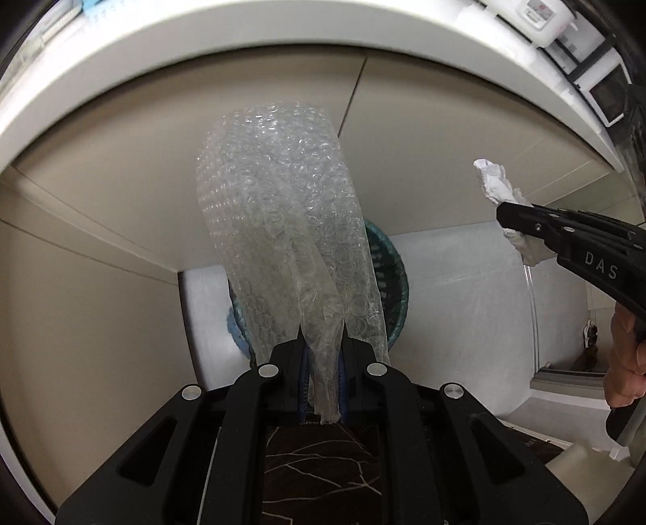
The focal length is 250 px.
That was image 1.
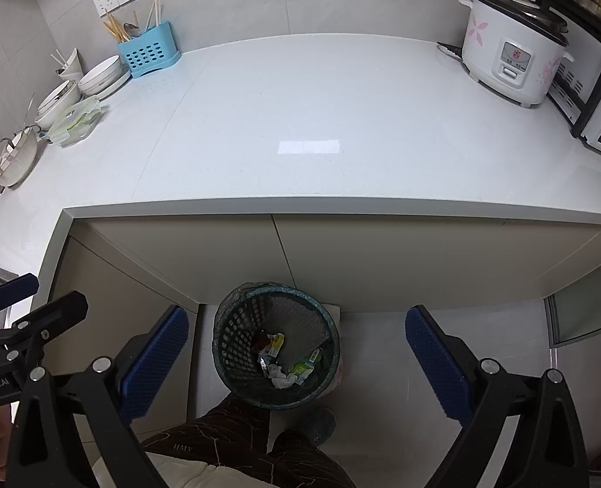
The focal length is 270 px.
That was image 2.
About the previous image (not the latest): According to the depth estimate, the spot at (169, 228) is 38 cm from the camera.
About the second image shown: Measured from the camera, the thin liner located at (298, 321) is 66 cm away.
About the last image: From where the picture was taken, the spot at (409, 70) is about 44 cm away.
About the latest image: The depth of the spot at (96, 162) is 41 cm.
